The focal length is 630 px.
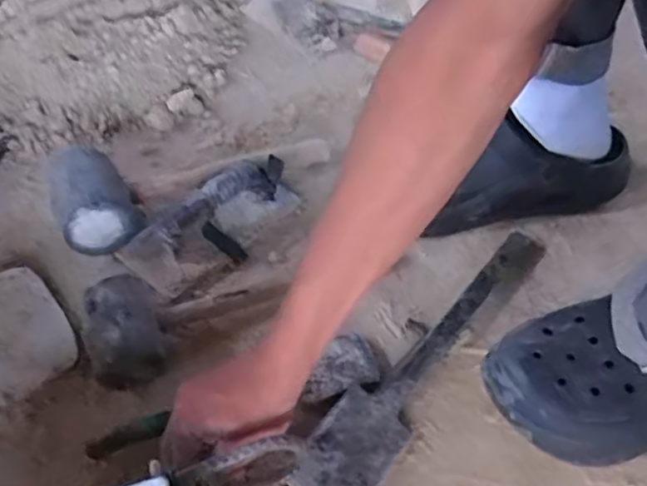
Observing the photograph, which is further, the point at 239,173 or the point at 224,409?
the point at 239,173

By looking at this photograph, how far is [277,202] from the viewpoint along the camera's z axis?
2.195 feet

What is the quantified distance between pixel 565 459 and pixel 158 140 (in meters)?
0.522

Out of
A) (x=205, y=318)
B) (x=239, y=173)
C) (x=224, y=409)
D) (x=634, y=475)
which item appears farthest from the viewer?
(x=239, y=173)

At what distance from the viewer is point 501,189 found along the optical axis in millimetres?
610

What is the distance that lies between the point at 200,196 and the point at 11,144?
0.262 metres

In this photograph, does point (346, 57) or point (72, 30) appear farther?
point (346, 57)

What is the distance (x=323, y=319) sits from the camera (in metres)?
0.418

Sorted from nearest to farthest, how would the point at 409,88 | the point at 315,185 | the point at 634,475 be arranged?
the point at 409,88 < the point at 634,475 < the point at 315,185

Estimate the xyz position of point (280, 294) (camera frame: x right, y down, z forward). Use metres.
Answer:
(-0.040, 0.048, 0.583)

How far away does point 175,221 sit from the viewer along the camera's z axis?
22.94 inches

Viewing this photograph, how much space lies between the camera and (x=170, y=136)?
2.350 feet

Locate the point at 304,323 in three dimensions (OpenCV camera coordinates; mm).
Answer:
(-13, 54, 419)

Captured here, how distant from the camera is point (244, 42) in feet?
2.738

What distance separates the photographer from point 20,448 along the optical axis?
1.694ft

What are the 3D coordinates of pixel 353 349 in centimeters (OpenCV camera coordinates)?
(2.6, 9.2, 54.6)

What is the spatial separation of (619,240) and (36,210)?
592 mm

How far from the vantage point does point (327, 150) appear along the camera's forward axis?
0.719m

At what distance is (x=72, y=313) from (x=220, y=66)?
0.370 m

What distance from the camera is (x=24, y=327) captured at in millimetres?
558

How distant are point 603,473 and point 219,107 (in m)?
0.555

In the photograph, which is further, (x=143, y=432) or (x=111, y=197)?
(x=111, y=197)

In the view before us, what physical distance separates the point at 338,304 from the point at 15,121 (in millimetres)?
499
